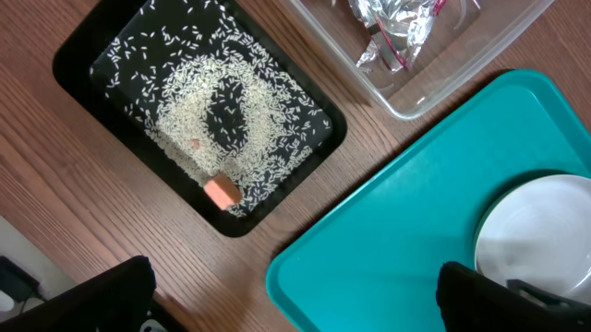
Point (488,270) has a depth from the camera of 37.7 cm.
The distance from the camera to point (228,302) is 38.9 cm.
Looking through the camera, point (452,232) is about 37.4 cm away.
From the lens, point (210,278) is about 38.2 cm away.
